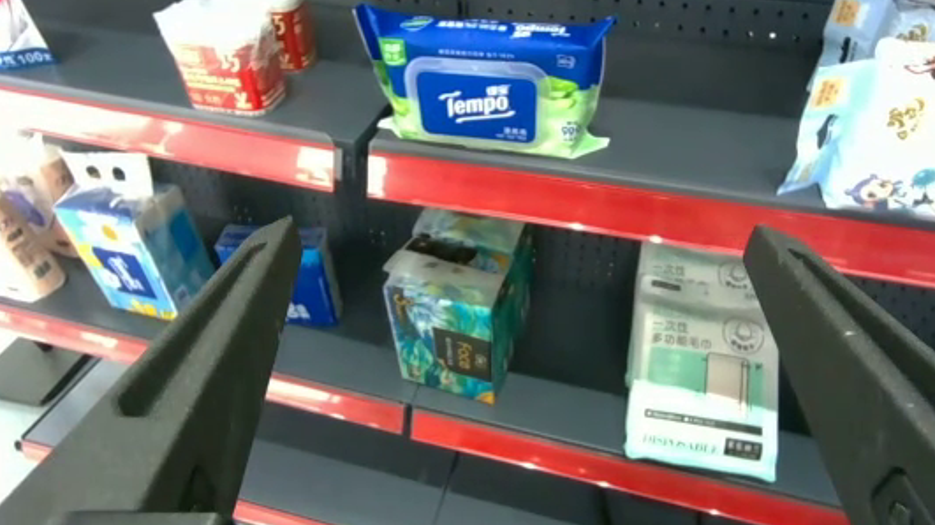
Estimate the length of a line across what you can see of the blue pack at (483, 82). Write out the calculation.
Real span ≈ 17.6 cm
Edges: (377, 77), (599, 88)
Apparent span = √((599 − 377)² + (88 − 77)²) = 222 px
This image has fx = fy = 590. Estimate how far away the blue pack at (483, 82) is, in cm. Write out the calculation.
Depth = focal length × real span ÷ apparent span = 590 × 17.6 ÷ 222 = 46.8 cm
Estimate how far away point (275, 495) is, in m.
0.987
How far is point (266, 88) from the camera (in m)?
0.504
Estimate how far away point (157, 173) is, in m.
0.775
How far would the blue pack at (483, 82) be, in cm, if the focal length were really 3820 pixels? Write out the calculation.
Depth = focal length × real span ÷ apparent span = 3820 × 17.6 ÷ 222 = 302.8 cm
